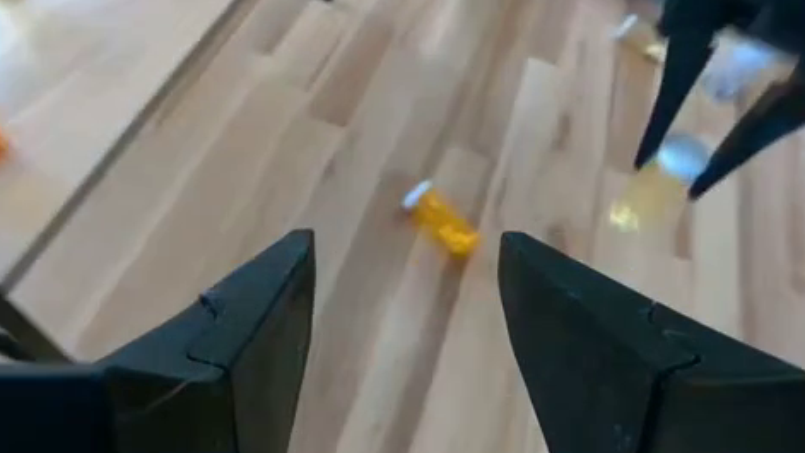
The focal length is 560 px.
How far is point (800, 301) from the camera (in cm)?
45.3
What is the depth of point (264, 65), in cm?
49.7
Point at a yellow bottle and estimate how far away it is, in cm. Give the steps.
Position in the image: (434, 214)
Edges: (413, 190), (469, 251)
Apparent span = sqrt((469 - 413)^2 + (251 - 190)^2) = 83 px
Physical span: about 6.2 cm
Depth = focal length * physical span / apparent span = 560 * 6.2 / 83 = 41.8 cm
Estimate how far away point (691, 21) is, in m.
0.283
